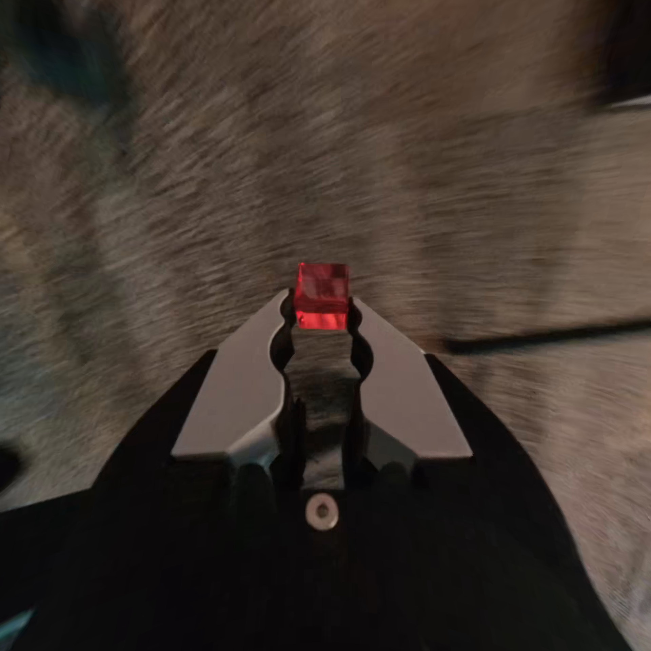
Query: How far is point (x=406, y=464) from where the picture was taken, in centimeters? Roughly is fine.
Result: 6 centimeters
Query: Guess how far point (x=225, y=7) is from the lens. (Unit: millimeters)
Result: 218 millimeters
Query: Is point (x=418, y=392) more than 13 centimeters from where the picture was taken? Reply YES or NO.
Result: NO
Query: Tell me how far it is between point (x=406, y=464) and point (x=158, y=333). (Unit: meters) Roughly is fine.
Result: 0.29 meters
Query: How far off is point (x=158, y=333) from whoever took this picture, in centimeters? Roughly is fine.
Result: 28 centimeters
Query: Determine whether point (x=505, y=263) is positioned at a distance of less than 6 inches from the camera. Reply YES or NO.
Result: NO
